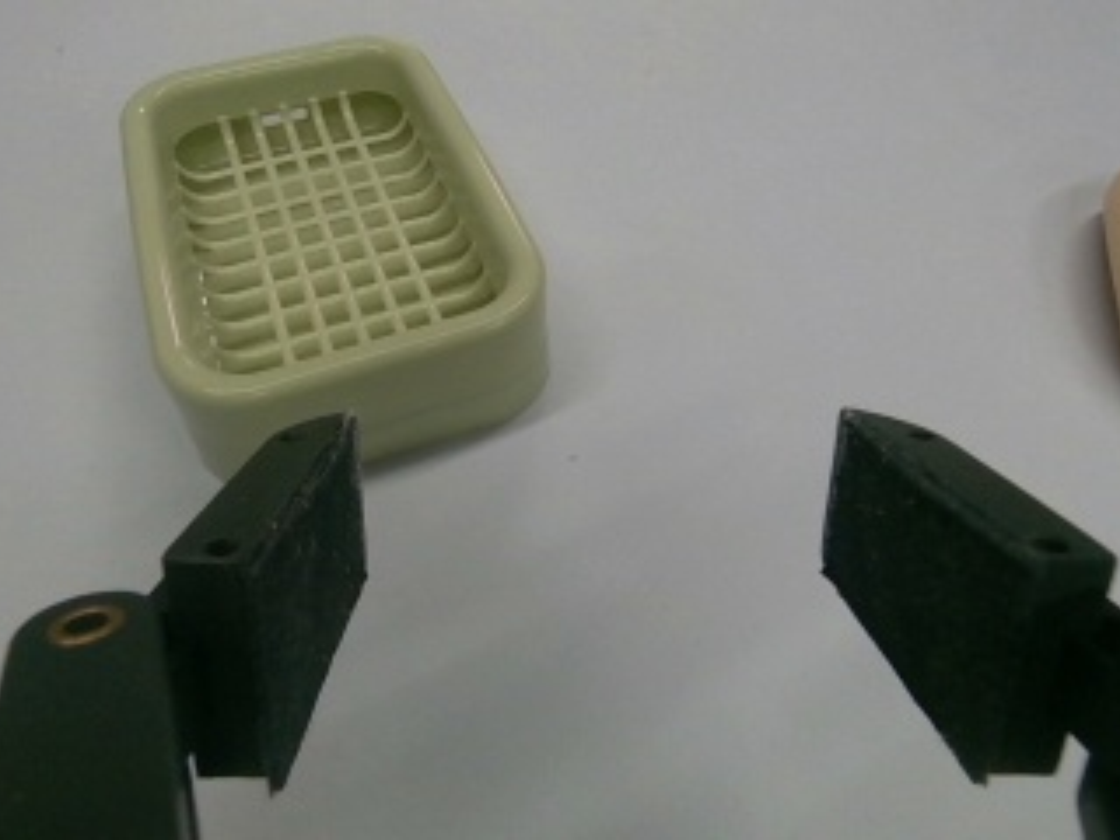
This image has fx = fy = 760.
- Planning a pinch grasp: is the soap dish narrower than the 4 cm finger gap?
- no
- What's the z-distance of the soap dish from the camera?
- About 19.0 cm from the camera.
